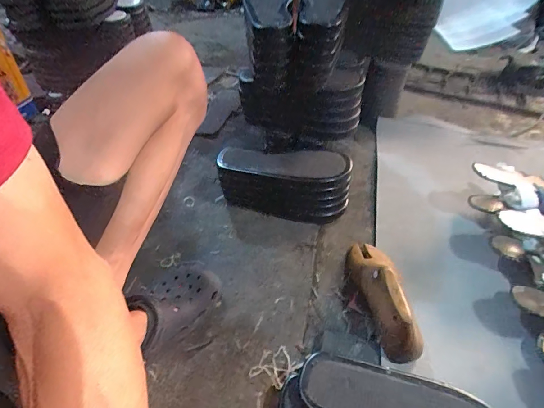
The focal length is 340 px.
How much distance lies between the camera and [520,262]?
581 mm

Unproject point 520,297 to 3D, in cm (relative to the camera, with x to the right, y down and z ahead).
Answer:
(39.4, 14.8, 53.9)

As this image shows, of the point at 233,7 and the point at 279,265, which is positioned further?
the point at 233,7

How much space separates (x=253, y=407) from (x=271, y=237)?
0.966ft

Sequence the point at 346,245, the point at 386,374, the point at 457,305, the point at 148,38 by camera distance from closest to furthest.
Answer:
the point at 386,374 < the point at 148,38 < the point at 457,305 < the point at 346,245

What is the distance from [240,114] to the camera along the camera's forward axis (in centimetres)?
93.7

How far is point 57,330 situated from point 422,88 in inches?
49.52

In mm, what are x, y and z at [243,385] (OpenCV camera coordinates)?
(-40, 254, 476)

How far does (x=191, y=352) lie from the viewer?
52.0cm

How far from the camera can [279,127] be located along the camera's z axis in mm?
870

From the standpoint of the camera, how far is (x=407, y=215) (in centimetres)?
69.8

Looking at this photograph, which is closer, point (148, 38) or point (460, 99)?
point (148, 38)

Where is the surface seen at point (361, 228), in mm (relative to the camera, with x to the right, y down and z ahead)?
(180, 48, 683)

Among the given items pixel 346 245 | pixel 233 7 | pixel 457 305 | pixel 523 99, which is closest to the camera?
pixel 457 305

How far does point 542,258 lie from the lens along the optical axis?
0.564 metres

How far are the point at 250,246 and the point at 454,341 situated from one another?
0.370 meters

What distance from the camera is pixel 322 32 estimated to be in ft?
1.788

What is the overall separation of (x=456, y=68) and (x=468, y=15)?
0.595ft

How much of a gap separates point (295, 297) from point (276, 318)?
59 mm

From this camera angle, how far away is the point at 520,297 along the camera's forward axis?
0.539m

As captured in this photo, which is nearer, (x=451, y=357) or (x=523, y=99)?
(x=451, y=357)

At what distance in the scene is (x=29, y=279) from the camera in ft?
0.729

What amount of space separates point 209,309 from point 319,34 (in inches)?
18.82
